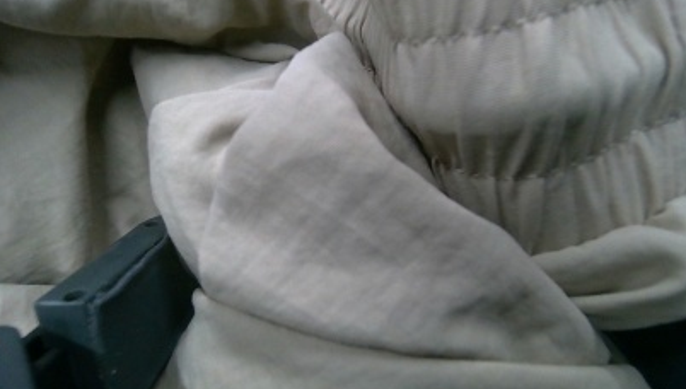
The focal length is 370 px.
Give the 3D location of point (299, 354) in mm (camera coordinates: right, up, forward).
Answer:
(-7, -26, 61)

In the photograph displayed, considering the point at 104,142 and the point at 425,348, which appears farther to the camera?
the point at 104,142

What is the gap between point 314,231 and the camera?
0.205ft

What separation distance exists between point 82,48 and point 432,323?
150 millimetres

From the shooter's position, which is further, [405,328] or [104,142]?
[104,142]

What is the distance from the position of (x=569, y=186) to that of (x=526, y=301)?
0.97 inches

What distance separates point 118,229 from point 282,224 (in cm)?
9.1

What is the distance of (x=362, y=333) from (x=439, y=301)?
0.013 m

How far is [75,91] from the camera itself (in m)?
0.132

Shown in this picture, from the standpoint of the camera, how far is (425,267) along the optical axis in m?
0.061

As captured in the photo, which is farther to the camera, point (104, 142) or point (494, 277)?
point (104, 142)

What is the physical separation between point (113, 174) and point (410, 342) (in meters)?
0.123

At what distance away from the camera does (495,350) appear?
6.1cm

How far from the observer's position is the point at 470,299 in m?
0.060

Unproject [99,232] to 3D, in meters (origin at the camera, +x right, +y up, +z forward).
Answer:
(-0.081, -0.013, 0.124)

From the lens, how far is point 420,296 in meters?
0.060

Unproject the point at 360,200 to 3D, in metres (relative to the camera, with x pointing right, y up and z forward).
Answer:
(0.003, -0.001, 0.061)

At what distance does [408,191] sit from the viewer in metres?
0.061

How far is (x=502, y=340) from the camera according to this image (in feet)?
0.202

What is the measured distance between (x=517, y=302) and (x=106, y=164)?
13.8 cm

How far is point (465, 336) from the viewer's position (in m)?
0.060
